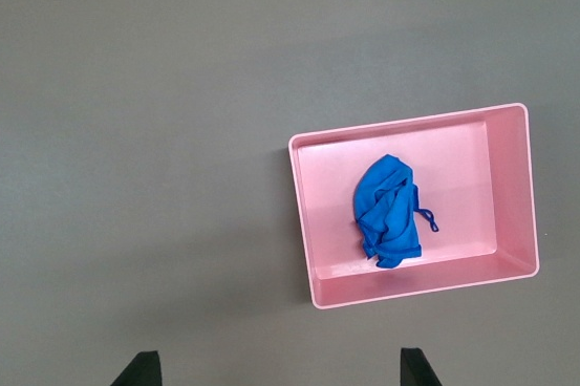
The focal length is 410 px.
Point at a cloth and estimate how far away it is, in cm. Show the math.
Location: (387, 194)
Opposite edges: (368, 169), (410, 257)
Span in pixels = √((410 - 368)² + (257 - 169)²) = 98 px
True span ≈ 14.8 cm
Depth = focal length × true span / span in pixels = 410 × 14.8 / 98 = 61.9 cm
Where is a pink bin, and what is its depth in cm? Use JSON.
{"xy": [469, 157], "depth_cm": 63.3}
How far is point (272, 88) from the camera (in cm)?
60.8
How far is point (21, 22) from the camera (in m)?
0.587
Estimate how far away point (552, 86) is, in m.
0.616
